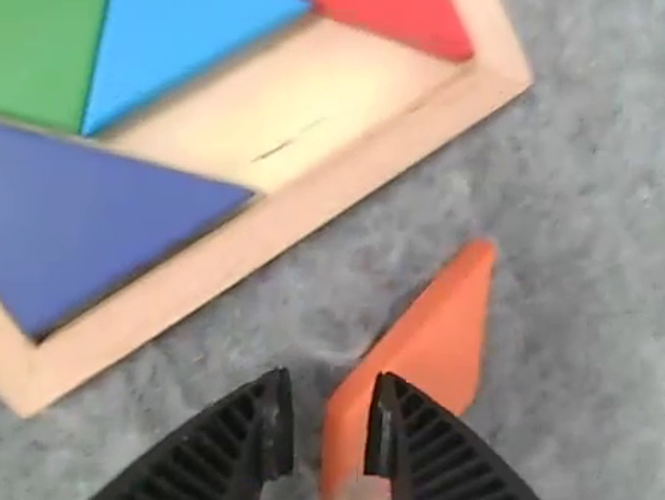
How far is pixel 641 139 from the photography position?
0.167 metres

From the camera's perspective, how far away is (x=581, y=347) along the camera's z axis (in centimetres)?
16.7

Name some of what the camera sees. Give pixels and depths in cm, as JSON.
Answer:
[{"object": "light blue triangle", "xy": [176, 14], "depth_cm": 12.5}, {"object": "tray", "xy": [349, 172], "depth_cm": 13.8}]

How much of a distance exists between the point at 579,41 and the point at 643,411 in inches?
3.74

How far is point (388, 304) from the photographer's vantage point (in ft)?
0.496

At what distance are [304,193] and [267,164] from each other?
10 millimetres

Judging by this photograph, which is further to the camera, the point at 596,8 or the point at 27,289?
the point at 596,8

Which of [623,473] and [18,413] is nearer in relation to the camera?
[18,413]

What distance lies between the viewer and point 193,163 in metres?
0.135

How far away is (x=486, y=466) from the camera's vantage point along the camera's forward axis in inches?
3.91

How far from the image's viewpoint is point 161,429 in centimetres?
13.8

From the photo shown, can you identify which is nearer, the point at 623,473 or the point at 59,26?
the point at 59,26

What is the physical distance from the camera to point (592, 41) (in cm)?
16.1

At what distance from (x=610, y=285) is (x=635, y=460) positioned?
0.158ft

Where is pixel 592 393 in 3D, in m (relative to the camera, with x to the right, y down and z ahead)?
(0.066, 0.036, 0.170)

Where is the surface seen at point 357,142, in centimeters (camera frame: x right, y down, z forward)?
(0.5, -2.2, 14.2)

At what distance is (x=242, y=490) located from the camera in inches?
3.94

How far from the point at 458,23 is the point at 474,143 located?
0.087 feet
